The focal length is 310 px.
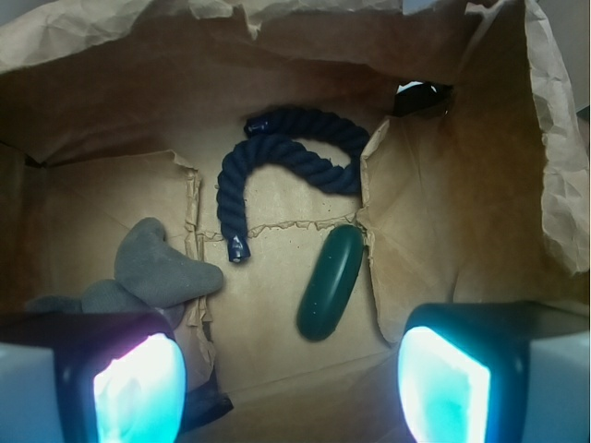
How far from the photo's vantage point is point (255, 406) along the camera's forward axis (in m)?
0.18

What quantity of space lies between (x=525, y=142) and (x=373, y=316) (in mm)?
125

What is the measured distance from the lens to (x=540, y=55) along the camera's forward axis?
0.10 m

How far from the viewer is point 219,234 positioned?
19.0 centimetres

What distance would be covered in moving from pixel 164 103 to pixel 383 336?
0.19 meters

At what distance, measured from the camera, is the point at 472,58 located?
0.13 meters

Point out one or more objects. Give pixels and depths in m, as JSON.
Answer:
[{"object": "grey plush elephant", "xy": [156, 267], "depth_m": 0.150}, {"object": "plastic pickle", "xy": [331, 282], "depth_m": 0.175}]

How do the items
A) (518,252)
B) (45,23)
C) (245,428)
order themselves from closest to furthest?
1. (45,23)
2. (518,252)
3. (245,428)

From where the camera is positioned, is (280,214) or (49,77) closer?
(49,77)

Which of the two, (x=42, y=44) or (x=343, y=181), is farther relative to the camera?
(x=343, y=181)

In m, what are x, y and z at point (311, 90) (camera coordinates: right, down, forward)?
(0.020, -0.088, 0.196)

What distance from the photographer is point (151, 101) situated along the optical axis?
17.7 cm

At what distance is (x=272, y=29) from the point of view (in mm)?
134

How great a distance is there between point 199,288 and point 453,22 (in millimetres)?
166

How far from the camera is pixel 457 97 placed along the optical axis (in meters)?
0.16

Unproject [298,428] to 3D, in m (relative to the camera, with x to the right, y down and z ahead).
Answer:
(0.011, 0.121, 0.176)

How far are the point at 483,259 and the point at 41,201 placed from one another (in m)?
0.27

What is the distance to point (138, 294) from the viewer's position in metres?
0.15
